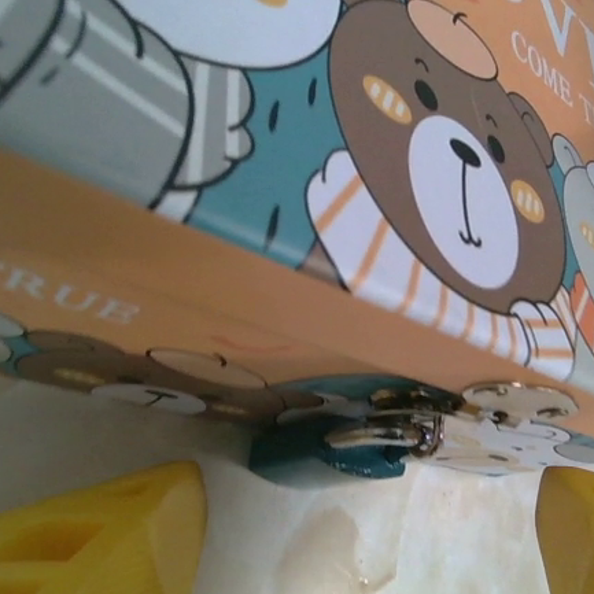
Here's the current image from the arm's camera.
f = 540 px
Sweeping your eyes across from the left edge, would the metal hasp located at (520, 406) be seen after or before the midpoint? after
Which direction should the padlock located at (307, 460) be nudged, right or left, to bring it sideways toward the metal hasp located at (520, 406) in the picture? right
